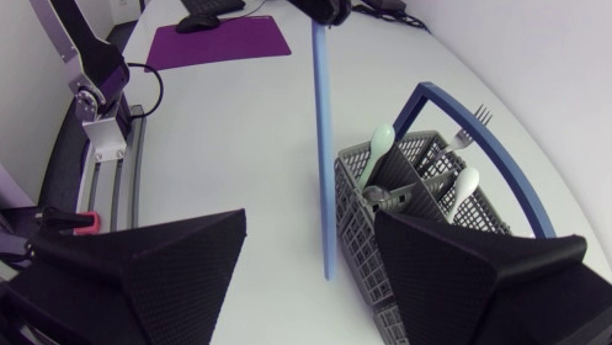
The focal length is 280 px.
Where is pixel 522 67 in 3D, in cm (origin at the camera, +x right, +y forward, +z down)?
(58.9, 55.0, -26.9)

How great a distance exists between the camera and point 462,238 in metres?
0.06

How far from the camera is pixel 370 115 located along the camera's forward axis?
51.8cm

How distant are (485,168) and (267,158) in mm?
417

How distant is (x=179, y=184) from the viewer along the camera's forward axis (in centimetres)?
37.7

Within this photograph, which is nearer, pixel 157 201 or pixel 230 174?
pixel 157 201

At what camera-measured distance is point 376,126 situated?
50.0cm

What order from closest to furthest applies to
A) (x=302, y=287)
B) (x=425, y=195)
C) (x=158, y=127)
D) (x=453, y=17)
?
(x=425, y=195)
(x=302, y=287)
(x=158, y=127)
(x=453, y=17)

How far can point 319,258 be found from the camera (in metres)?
0.34

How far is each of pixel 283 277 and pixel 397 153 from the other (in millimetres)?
199

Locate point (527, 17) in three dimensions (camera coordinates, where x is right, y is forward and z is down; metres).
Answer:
(0.589, 0.479, -0.390)

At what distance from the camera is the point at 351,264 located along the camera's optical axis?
32.5 centimetres

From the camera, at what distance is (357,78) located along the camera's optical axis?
1.939ft

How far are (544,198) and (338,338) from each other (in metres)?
0.52

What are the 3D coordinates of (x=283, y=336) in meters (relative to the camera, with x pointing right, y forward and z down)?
(-0.026, 0.277, 0.187)

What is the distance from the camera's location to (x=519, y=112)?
0.60 metres

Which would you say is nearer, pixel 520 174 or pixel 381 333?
pixel 520 174

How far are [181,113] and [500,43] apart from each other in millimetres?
837

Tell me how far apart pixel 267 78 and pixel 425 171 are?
1.205 ft

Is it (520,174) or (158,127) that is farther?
(158,127)

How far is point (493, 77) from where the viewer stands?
2.169 feet

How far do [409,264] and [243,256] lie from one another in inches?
11.04

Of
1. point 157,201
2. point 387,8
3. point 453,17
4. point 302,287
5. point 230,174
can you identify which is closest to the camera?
point 302,287
